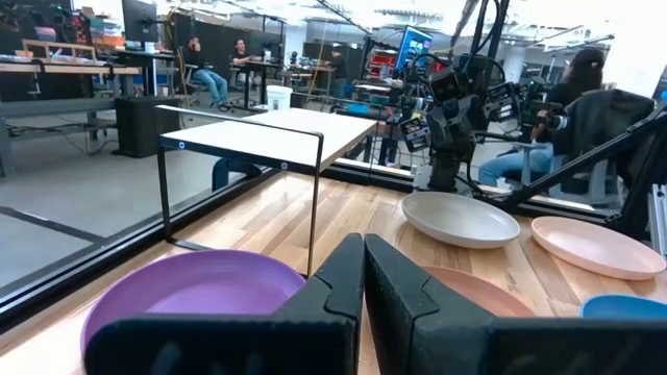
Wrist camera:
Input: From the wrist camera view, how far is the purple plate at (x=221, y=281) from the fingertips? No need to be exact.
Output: Approximately 309 mm.
